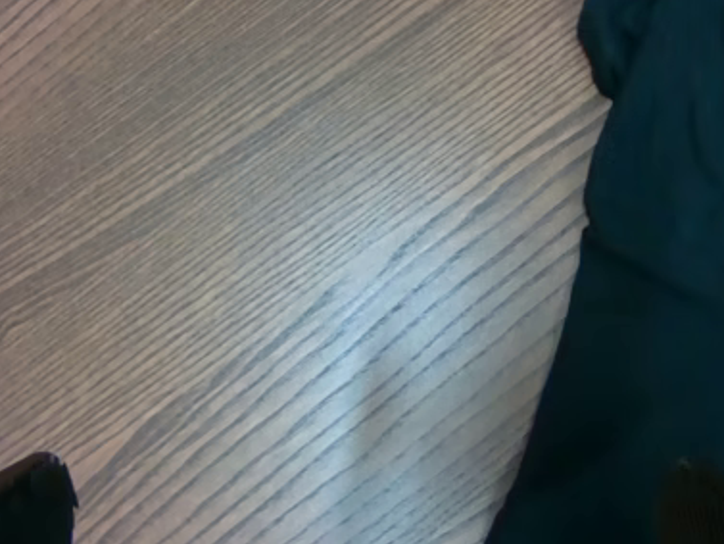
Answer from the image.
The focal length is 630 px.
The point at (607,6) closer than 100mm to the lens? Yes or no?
No
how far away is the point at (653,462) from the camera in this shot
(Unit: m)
0.27m
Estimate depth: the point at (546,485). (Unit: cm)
27cm
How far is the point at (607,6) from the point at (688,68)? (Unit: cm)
5cm
